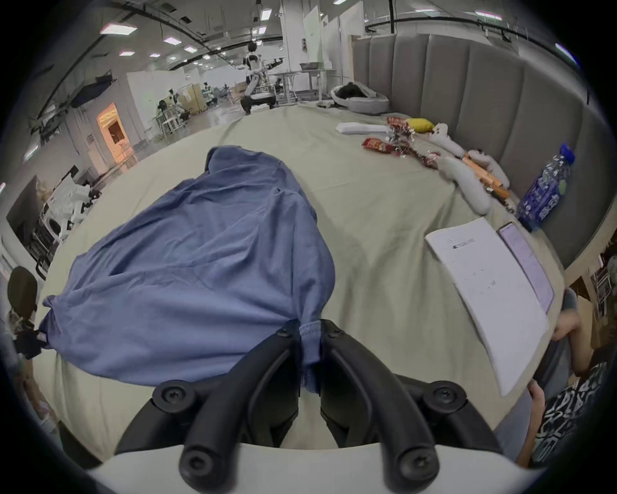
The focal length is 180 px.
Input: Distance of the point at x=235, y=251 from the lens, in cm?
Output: 17.8 centimeters
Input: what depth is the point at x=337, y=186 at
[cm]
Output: 25.0 centimeters
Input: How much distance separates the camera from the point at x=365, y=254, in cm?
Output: 17.9 centimeters
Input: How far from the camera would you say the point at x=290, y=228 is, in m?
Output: 0.179 meters
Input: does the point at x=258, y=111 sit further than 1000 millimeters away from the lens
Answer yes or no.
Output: Yes
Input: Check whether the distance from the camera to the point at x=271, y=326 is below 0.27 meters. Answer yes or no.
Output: Yes
